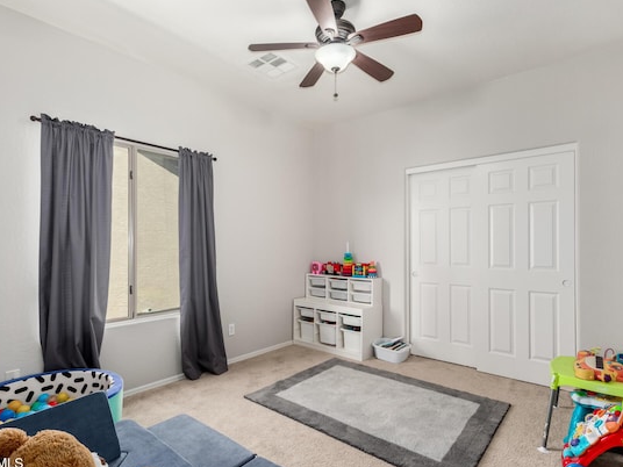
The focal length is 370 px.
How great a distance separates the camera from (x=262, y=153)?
407 centimetres

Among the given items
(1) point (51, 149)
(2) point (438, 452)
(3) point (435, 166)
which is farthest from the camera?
(3) point (435, 166)

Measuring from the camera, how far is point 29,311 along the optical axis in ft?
7.98

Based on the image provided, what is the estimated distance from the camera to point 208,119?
3543 millimetres

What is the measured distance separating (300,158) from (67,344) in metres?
3.06

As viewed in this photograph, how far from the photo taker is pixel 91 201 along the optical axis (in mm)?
2676

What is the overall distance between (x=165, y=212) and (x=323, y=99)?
194 cm

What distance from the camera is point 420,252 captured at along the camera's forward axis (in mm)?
3898

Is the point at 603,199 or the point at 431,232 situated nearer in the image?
the point at 603,199

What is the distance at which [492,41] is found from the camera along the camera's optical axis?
108 inches

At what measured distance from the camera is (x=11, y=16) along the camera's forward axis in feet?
7.85

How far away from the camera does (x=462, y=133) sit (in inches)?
140

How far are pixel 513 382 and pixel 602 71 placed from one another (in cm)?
260

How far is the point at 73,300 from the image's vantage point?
2545mm

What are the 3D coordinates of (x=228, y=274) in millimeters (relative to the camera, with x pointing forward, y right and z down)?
(3709, -839, 418)

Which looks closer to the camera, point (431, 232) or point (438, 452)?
point (438, 452)

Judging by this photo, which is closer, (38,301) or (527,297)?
(38,301)

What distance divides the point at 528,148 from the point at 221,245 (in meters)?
2.94

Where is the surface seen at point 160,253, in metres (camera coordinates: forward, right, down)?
(3.21, -1.31, 0.18)

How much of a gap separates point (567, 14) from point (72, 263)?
3.73 metres

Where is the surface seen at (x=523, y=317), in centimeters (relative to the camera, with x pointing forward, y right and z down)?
(322, 187, 74)

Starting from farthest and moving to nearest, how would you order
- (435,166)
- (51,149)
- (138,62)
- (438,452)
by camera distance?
(435,166) → (138,62) → (51,149) → (438,452)

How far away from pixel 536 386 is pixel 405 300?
4.48 feet
